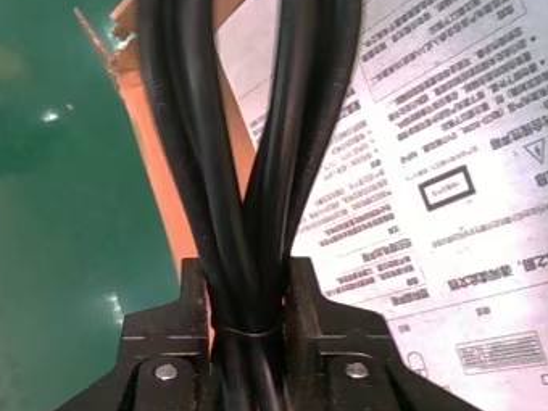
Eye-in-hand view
1. i need the depth for pixel (289, 321)
No need to be exact. Say it as you would aloud.
Fifteen centimetres
2. Not the pixel distance, the real one: how far is pixel (281, 186) from the printed leaflet at pixel (487, 194)? No need to be exact. Say it as you would aloud.
Ten centimetres
3. What's the distance between pixel (289, 321) and pixel (416, 131)? No need to be exact. Say it as you would aloud.
Eleven centimetres
4. Work out how far pixel (194, 402) is from the camera's viewpoint. No need to be exact. Say it as you would aloud.
Eleven centimetres
5. Find out if the printed leaflet at pixel (487, 194) is farther than 32 centimetres from the camera
(yes/no)
No
6. What's the range from the camera to pixel (258, 319)? No need to be exact. Say it as you would aloud.
Fifteen centimetres
7. hey which is further back, pixel (416, 131) or pixel (281, 186)
Pixel (416, 131)
8. From where this photo was taken, how far away is pixel (477, 223)? No need to be exact. Say it as you would aloud.
Twenty-three centimetres
